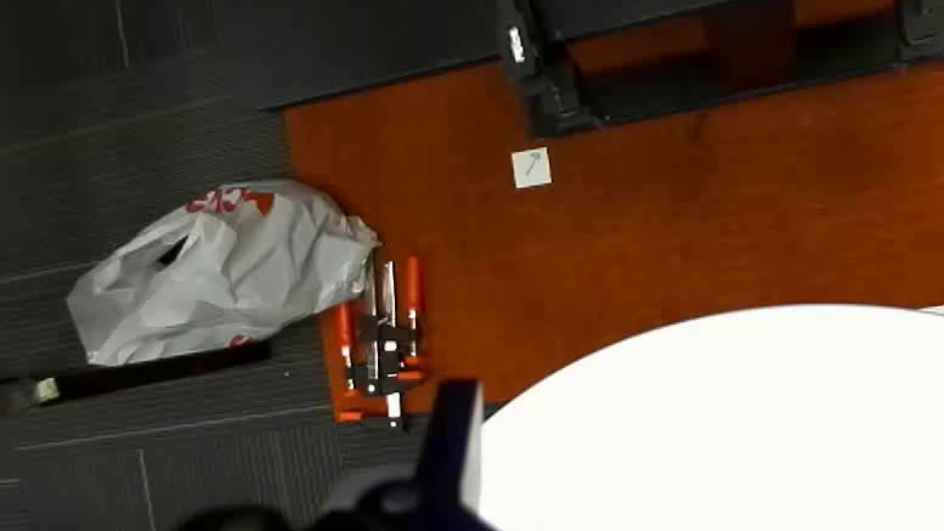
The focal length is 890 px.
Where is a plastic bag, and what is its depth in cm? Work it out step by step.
Location: (229, 272)
Endpoints: (79, 337), (348, 215)
Span in pixels = √((348 − 79)² + (337 − 215)²) = 295 px
True span ≈ 39.8 cm
Depth = focal length × true span ÷ span in pixels = 890 × 39.8 ÷ 295 = 120.1 cm
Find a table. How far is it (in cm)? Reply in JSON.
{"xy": [801, 384], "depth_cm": 48.5}
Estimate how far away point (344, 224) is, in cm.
130.1
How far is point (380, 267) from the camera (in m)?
1.33
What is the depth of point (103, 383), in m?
1.07
